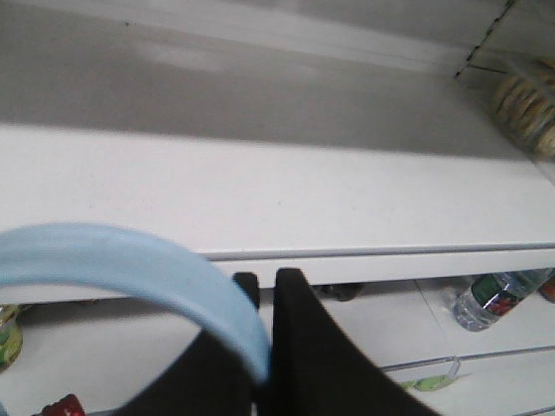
Q1. What distance is the spot at pixel 207,380 from the camera at, in millimetres?
A1. About 72 mm

Q2. Hey, which is nearer the camera, the spot at pixel 168,412 or the spot at pixel 512,224?
A2. The spot at pixel 168,412

Q3. Report the point-to-point distance between the spot at pixel 512,224 and the spot at pixel 404,63. Answer in millimetres.
A3. About 292 mm

Q4. The spot at pixel 501,266 vs the spot at pixel 404,63: is the first one nearer the camera?
A4. Yes

Q5. I'd like to know which is nearer the camera: the spot at pixel 56,271 or the spot at pixel 501,336.
A5. The spot at pixel 56,271

Q6. How far does the spot at pixel 168,412 sit from the spot at pixel 501,336, in millimetres?
A6. About 878 mm

Q7. how far between the spot at pixel 56,271 and the spot at pixel 501,266
Answer in millimetres.
A7. About 507 mm

